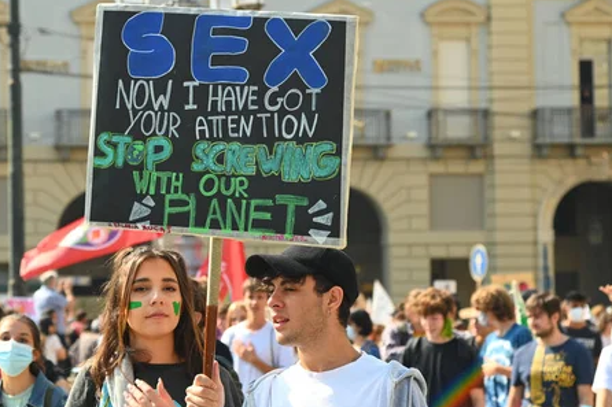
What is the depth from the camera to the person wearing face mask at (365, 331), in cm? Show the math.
Edge pixels: (358, 309), (370, 355)
Physical size across the line of sight ≈ 35.2 cm
Apparent size = √((370 − 358)² + (355 − 309)²) = 48 px
Focal length ≈ 1570 px
Depth = focal length × physical size / apparent size = 1570 × 35.2 / 48 = 1151.3 cm
